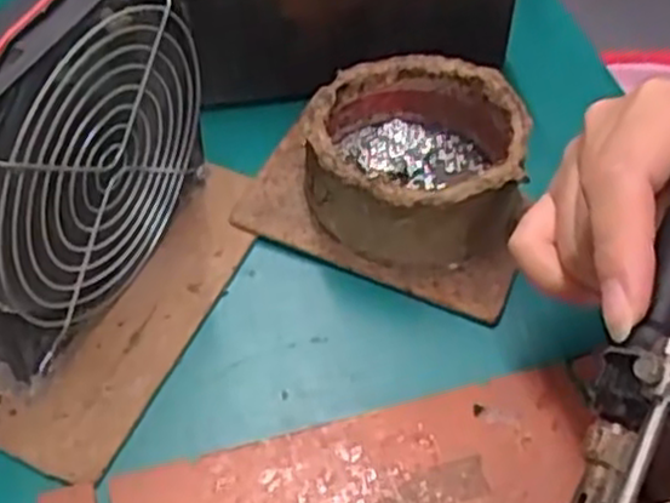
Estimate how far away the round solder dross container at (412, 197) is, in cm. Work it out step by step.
Endpoints: (305, 162), (525, 162)
True size ≈ 8.8 cm
Size in the image = 525 − 305 = 220 px
Focal length ≈ 850 px
Distance = focal length × true size / size in the image = 850 × 8.8 / 220 = 34.0 cm
